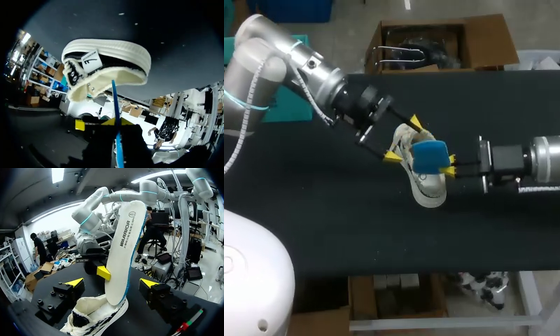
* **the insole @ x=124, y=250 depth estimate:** 143 mm
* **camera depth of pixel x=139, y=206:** 117 mm
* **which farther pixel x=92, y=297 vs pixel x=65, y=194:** Pixel x=65, y=194
